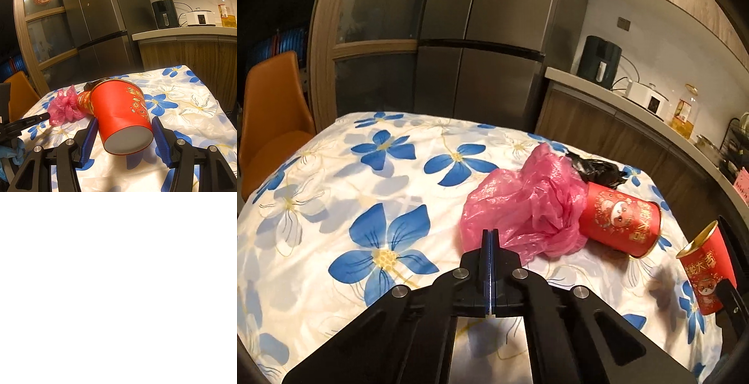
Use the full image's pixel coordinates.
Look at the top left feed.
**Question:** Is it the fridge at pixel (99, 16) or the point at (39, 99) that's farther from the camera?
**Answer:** The point at (39, 99), I'd say.

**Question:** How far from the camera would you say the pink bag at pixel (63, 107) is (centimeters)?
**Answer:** Its depth is about 26.8 centimeters.

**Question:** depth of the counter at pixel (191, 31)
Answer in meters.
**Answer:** 0.528 meters from the camera.

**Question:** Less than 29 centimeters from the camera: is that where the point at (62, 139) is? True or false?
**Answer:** true

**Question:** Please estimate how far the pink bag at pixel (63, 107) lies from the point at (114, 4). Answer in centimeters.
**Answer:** Estimated: 78.5 centimeters.

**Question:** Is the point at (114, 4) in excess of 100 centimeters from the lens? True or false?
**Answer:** false

